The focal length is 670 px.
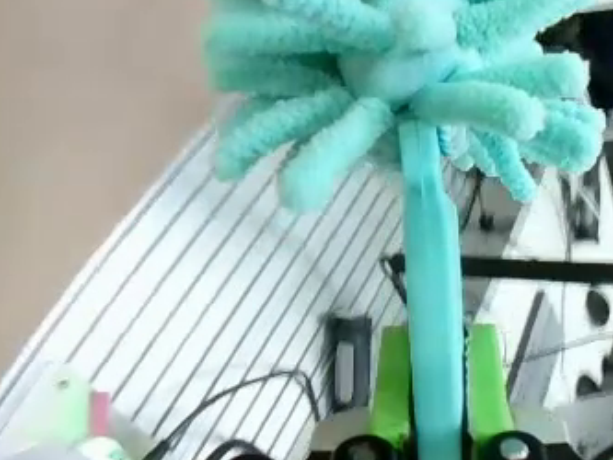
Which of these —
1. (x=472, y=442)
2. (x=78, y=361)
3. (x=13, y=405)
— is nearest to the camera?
(x=472, y=442)

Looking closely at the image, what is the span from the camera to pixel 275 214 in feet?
2.379

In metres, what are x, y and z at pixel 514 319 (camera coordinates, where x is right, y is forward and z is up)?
(0.305, 0.947, -0.135)

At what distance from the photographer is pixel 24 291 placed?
367 mm

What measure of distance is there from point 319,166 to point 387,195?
2.509 feet

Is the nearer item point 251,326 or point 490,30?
point 490,30

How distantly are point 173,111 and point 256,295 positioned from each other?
12.01 inches

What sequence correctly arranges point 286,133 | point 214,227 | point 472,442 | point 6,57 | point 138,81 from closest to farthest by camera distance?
point 472,442, point 286,133, point 6,57, point 138,81, point 214,227

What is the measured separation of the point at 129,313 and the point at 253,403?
0.186 metres

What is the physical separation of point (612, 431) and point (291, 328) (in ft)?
1.869

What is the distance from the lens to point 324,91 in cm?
12.9

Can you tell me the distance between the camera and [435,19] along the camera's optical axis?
0.112m

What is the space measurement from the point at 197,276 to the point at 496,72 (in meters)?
0.550

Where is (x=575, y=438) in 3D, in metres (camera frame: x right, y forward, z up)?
(0.423, 0.975, -0.342)

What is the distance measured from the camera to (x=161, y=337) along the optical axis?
2.006 ft

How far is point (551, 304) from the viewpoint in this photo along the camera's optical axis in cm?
104.6

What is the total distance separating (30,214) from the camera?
367 millimetres

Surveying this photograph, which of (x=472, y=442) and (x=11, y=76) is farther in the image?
(x=11, y=76)

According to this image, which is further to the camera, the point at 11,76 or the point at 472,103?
the point at 11,76

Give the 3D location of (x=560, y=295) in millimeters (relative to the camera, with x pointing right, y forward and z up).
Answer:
(431, 1078, -115)

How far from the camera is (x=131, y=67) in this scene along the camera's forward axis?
41.3cm

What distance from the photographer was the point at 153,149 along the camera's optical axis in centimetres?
43.2

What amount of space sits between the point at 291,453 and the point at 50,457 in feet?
1.044
